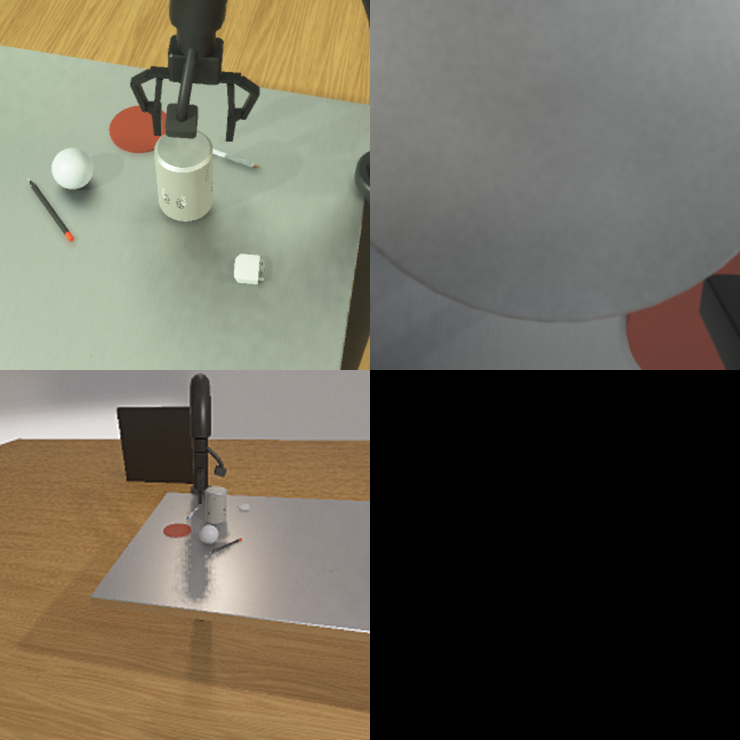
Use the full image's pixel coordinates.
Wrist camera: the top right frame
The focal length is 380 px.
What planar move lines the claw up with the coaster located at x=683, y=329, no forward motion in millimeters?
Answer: right 66 mm; down 78 mm
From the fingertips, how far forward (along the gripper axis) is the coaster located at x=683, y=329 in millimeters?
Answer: approximately 77 mm
